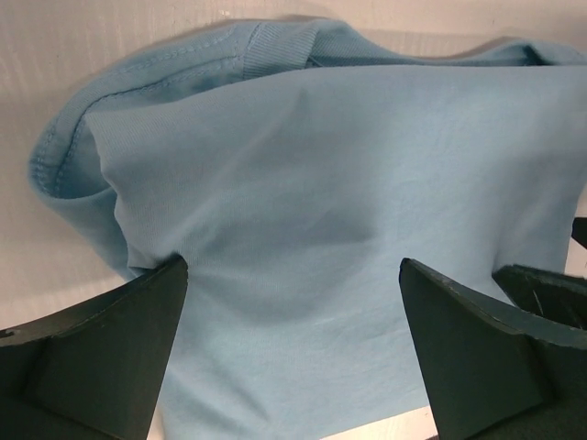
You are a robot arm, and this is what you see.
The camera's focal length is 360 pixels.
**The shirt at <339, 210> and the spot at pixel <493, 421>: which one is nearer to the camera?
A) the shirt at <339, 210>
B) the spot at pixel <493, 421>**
B

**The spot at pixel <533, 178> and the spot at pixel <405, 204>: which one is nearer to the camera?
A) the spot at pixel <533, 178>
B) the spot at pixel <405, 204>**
B

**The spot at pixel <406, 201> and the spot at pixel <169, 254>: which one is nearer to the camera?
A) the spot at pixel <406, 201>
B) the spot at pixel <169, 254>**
B

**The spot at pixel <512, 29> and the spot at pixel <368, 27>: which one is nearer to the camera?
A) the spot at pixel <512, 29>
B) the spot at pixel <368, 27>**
B

